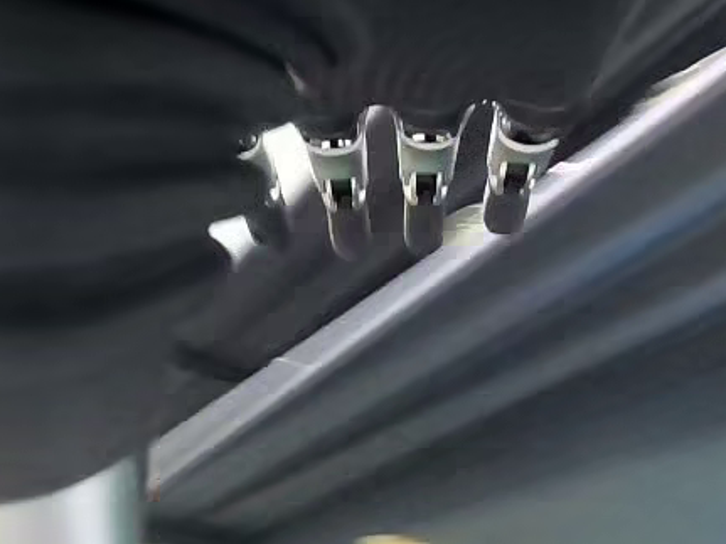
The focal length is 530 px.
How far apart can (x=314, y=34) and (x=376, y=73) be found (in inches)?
0.58

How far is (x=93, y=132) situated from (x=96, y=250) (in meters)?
0.013

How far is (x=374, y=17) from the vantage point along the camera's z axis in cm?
6.5

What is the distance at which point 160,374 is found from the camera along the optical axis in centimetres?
7.7

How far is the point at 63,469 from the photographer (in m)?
0.074

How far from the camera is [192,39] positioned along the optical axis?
0.172 feet

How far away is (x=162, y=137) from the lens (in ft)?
0.185

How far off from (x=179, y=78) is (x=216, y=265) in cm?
2.6

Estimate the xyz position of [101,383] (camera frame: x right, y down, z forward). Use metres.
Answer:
(-0.033, 0.014, 0.069)

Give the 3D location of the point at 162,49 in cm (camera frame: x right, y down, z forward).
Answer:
(-1.8, -2.0, 5.1)

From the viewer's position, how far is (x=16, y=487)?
74 millimetres

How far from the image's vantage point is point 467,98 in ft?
0.273

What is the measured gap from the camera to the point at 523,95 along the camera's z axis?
8.3 cm

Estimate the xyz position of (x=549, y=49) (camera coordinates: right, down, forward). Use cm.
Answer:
(2.6, -3.1, 7.3)

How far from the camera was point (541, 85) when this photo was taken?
80mm

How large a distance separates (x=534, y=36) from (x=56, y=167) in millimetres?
59

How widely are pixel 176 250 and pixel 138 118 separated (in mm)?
17
